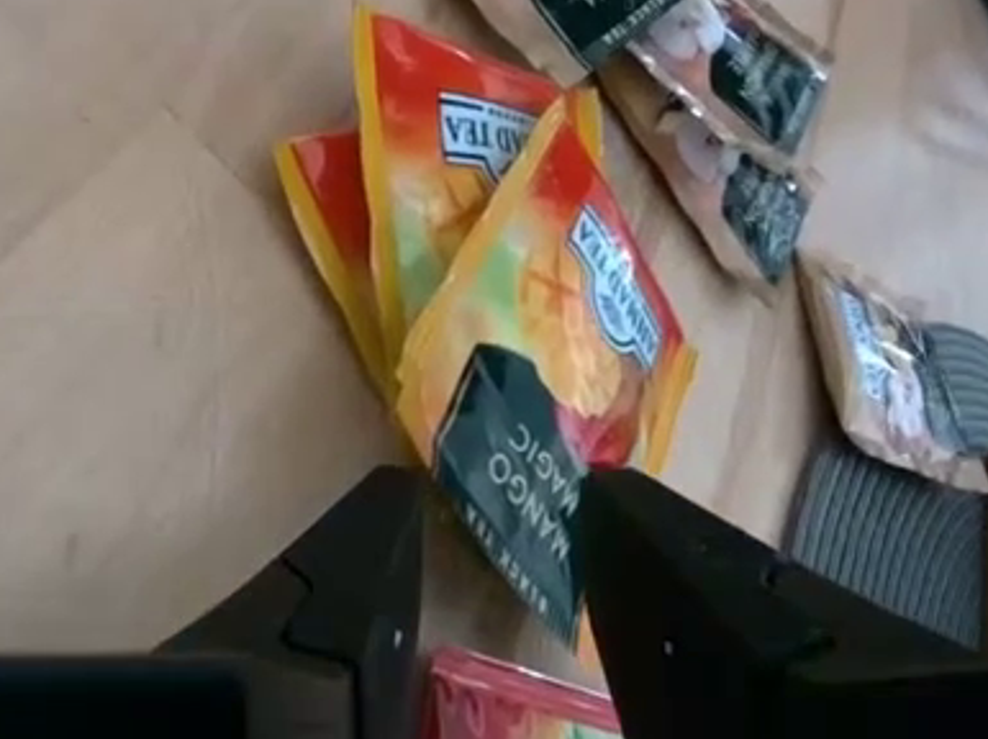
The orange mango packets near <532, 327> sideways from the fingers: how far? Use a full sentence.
Compared with the fingertips, the orange mango packets near <532, 327> sits off to the side by 0.5 centimeters to the right.

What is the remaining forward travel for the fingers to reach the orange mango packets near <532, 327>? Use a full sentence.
Projected onto the approach axis, the distance from the fingertips to the orange mango packets near <532, 327> comes to 1.8 centimeters.

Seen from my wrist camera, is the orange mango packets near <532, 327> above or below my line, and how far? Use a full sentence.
In the end effector frame, the vertical misalignment between the approach axis and the orange mango packets near <532, 327> is 1.6 centimeters up.

